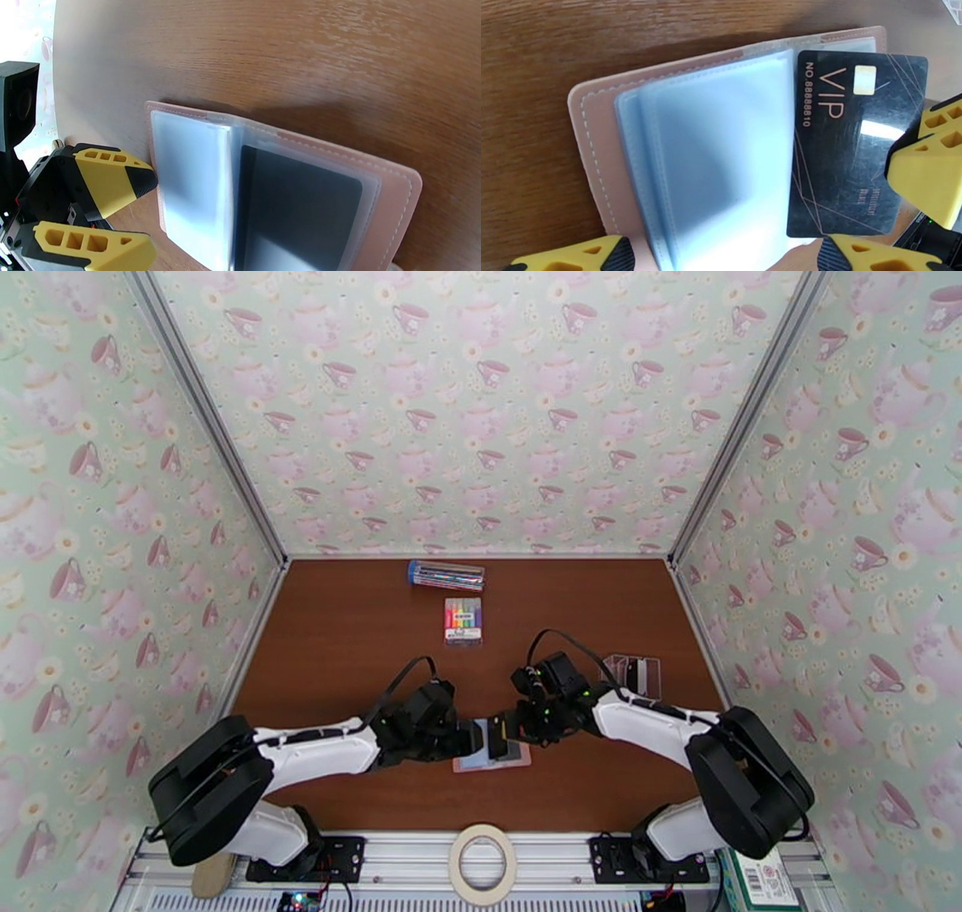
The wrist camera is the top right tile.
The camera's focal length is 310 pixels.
| the pink card holder near (593,157) left/right of gripper | Left |
| estimated depth of the pink card holder near (593,157) | 8.0 centimetres |
| vertical error from the gripper axis to the pink card holder near (593,157), wrist view | Up 3.2 centimetres |
